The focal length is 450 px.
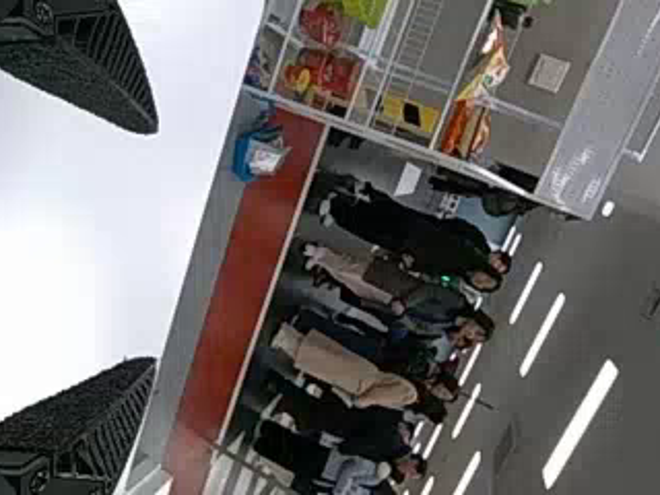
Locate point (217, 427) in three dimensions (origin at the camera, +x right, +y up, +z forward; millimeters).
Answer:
(-909, -1462, 3617)

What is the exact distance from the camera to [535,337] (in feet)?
20.674

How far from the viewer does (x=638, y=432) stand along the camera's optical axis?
299.2 cm

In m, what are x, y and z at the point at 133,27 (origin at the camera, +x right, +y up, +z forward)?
(-0.153, 0.171, 0.344)

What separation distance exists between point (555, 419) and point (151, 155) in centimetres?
503.2

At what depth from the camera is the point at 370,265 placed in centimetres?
364.9

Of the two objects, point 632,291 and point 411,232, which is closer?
point 411,232

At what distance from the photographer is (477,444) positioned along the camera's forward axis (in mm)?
6746

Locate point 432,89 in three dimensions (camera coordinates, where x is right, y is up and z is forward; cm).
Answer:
(45.4, 70.2, 197.2)

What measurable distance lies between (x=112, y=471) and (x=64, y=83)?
0.129 metres

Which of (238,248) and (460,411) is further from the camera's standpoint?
(460,411)

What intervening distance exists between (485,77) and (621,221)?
15.423ft

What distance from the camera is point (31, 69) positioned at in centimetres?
13.3

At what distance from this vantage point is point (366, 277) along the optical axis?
11.848 feet

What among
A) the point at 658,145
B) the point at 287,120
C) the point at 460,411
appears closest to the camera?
the point at 658,145

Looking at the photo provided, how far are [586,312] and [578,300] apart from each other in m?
0.434

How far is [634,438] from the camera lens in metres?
3.021

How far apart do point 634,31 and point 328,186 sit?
255.8cm

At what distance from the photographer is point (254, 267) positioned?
3006 mm

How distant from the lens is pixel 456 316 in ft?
10.594

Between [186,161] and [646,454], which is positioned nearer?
[186,161]

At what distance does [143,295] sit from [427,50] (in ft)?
6.118

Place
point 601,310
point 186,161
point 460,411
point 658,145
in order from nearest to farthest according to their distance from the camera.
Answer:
point 186,161
point 658,145
point 601,310
point 460,411
